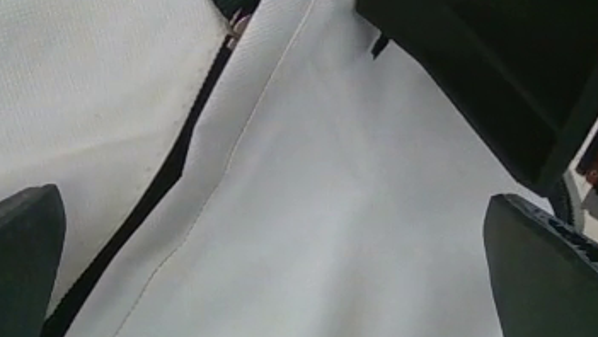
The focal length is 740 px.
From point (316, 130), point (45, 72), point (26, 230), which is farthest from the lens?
point (316, 130)

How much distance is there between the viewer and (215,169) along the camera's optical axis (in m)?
0.186

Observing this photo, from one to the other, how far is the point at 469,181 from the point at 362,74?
7.0 cm

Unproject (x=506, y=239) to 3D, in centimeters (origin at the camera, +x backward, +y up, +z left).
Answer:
(-13.2, -1.2, -3.7)

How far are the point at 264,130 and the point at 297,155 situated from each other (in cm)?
1.9

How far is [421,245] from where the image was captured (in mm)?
278

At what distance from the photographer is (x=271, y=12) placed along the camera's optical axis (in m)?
0.181

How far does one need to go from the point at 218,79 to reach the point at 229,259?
0.251ft

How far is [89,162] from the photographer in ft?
0.561

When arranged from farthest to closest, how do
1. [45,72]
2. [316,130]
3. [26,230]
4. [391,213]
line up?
[391,213] > [316,130] > [45,72] > [26,230]

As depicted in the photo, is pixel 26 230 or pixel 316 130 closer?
pixel 26 230

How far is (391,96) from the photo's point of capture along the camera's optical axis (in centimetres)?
25.4

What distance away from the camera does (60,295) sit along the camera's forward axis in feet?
0.568

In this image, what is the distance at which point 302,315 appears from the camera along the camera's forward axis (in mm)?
265

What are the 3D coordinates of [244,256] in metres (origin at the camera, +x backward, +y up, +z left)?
(-0.241, -0.027, 0.017)

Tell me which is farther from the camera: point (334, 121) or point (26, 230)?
point (334, 121)

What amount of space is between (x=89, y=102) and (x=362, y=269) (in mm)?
136

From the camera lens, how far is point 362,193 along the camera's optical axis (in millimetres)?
264

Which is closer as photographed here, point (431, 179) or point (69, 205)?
point (69, 205)

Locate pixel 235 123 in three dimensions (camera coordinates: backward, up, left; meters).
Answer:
(-0.186, 0.012, 0.016)

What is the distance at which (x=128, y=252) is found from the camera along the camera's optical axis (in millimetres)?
175

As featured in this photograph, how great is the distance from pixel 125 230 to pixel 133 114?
27mm

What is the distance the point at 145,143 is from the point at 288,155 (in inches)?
2.72
